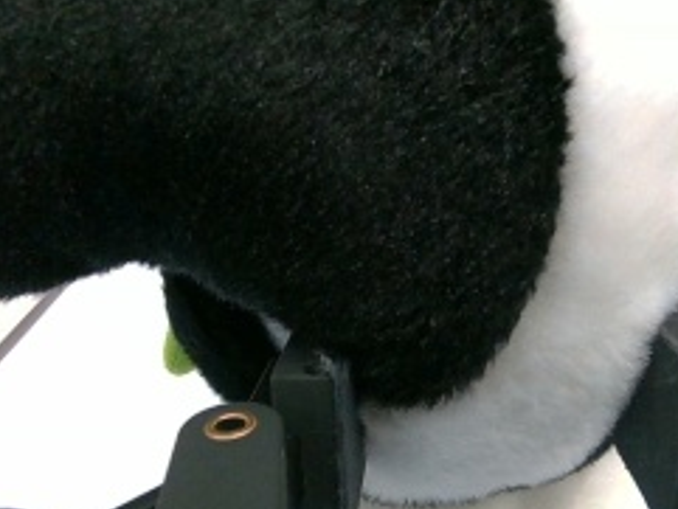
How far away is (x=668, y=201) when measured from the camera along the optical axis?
6.4 centimetres

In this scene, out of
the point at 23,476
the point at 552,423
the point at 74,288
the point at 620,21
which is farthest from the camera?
the point at 74,288

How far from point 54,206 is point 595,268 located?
6.2 cm

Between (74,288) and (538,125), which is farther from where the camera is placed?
(74,288)

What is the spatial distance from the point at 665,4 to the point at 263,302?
5.5 centimetres

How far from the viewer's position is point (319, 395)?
0.074 m

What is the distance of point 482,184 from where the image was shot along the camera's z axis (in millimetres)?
64

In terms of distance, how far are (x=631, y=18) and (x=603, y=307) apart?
3.4cm

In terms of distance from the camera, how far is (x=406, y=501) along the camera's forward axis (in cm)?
9.5

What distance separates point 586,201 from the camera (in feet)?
0.215

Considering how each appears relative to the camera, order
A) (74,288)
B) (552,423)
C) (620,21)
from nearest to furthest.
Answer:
(620,21), (552,423), (74,288)

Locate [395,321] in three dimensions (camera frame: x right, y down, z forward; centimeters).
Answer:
(0.7, 0.8, 7.1)

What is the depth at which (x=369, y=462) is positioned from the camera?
9.2 centimetres

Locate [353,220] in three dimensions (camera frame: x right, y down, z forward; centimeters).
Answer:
(0.2, -0.4, 6.7)

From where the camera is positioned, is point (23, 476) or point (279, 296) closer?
point (279, 296)

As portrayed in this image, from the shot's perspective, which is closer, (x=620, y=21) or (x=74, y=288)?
(x=620, y=21)

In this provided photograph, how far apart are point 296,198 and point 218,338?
0.169 feet

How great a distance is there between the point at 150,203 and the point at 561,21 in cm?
4.8

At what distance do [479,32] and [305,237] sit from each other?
0.093 feet

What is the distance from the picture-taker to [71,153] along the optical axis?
69 millimetres

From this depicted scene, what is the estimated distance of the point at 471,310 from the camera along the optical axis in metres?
0.069

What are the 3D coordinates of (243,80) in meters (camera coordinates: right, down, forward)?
(-0.009, -0.017, 0.063)

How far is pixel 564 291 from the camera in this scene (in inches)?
2.81
